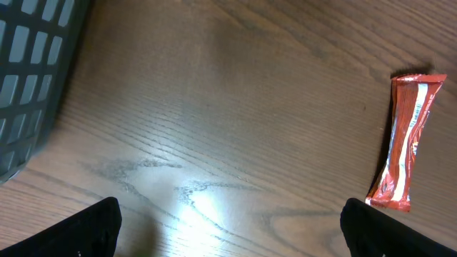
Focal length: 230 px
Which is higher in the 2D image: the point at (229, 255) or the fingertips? The fingertips
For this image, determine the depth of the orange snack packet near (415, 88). 10.8 in
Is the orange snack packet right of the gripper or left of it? Right
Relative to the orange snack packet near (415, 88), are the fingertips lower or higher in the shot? Lower
